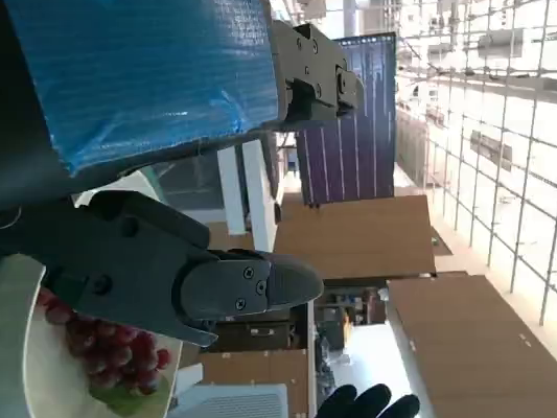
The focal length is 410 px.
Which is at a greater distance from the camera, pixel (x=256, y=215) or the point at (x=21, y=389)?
In this photo, of pixel (x=256, y=215) and the point at (x=21, y=389), the more distant one is pixel (x=256, y=215).
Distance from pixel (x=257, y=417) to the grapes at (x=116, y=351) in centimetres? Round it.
A straight line from the grapes at (x=116, y=351) to pixel (x=257, y=417) would be 76 centimetres long.
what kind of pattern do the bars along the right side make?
they make a grid of crossing lines, like wire mesh.
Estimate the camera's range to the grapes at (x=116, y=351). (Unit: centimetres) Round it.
By my estimate, the grapes at (x=116, y=351) are 33 centimetres from the camera.
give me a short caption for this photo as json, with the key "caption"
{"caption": "a robot gripper near a pale container of fruit in a cluttered indoor space"}
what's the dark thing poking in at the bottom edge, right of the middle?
it looks like the fingers of a black glove.
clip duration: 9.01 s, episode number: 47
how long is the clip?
9.01 s
